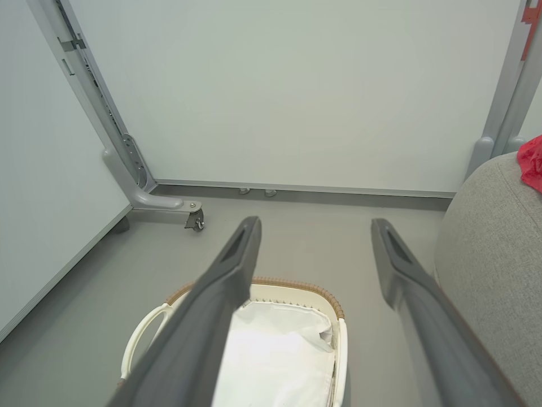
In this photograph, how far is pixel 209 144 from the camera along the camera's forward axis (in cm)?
81.0

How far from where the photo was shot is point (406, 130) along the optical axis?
2.022ft

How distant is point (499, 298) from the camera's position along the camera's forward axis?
256 mm

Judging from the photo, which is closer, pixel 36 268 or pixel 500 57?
pixel 500 57

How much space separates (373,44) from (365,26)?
3.8cm

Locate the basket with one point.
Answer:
[142, 333]

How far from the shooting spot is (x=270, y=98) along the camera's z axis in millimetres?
672

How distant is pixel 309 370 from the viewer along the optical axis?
439mm

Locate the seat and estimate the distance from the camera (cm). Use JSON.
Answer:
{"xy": [538, 271], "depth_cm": 22.7}

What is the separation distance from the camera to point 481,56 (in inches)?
19.17

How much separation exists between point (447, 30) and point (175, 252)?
2.647 ft

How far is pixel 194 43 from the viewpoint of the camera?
0.65 metres

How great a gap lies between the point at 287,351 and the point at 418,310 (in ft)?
1.54

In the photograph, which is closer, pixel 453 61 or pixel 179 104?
pixel 453 61

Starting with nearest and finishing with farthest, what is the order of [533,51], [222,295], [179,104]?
[222,295], [533,51], [179,104]

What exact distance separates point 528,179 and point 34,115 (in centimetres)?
85.3

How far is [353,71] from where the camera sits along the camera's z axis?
57.9cm

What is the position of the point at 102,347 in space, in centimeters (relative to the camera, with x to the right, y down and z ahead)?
(-34.4, 29.6, 60.2)

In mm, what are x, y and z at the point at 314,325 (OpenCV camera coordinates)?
(74, 208, 469)
